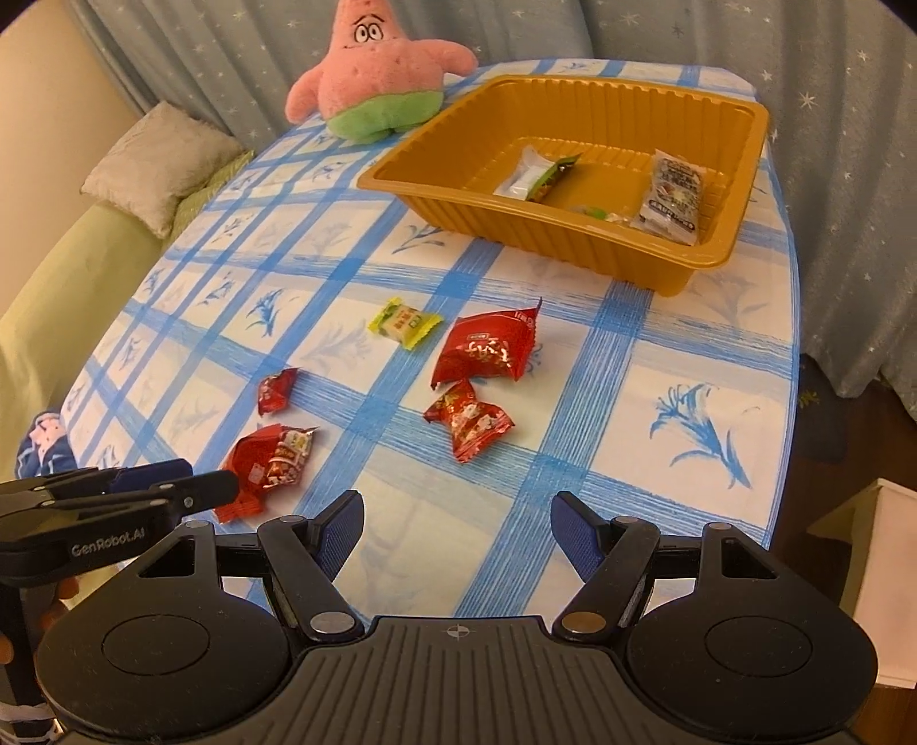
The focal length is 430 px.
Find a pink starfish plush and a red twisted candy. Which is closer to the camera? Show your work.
Pink starfish plush: at (379, 69), depth: about 39.3 cm
Red twisted candy: at (469, 422), depth: about 21.7 cm
Comparison: 21.7 < 39.3
Closer to the camera: red twisted candy
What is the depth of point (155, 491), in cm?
16.0
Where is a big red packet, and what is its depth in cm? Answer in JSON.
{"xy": [488, 353], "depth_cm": 22.3}
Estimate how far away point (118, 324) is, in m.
0.508
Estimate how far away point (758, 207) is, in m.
0.249
